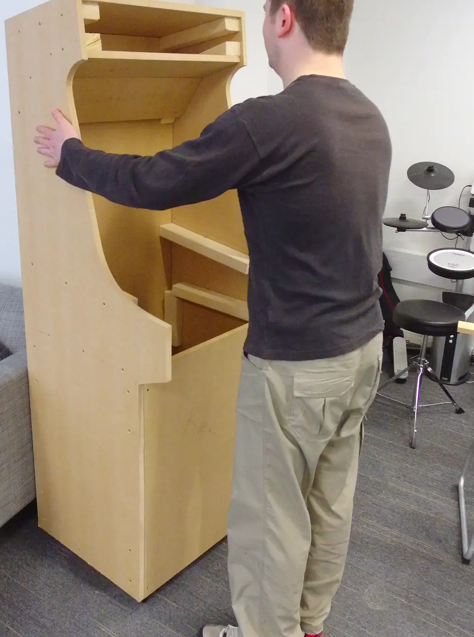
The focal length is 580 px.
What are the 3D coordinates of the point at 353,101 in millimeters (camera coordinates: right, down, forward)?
(229, -426, 1146)

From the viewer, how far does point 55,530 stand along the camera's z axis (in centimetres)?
181

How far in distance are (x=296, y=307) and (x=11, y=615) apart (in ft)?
3.81

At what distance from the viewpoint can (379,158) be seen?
1187 millimetres

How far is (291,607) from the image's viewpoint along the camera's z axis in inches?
55.0

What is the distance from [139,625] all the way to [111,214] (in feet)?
3.71

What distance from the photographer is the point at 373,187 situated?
118 centimetres

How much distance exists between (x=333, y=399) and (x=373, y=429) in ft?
4.83

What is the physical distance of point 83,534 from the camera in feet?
5.62

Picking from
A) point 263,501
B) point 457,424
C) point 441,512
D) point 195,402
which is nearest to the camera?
point 263,501

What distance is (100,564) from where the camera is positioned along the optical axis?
66.4 inches

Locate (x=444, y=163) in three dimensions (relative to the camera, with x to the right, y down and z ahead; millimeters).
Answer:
(1126, -843, 3184)

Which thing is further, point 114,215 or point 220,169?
point 114,215

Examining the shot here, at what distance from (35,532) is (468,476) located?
1.62 meters

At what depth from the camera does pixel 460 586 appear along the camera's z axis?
5.88 ft

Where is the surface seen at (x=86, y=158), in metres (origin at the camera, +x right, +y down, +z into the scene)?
(-0.31, -0.34, 1.21)

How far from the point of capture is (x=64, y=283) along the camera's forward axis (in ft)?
4.85

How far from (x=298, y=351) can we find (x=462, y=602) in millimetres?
1072

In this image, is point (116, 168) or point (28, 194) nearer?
point (116, 168)

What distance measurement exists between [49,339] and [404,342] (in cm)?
211

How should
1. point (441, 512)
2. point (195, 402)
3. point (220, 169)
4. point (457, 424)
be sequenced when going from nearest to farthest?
1. point (220, 169)
2. point (195, 402)
3. point (441, 512)
4. point (457, 424)

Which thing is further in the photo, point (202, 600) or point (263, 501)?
point (202, 600)

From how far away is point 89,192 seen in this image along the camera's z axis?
4.33 ft
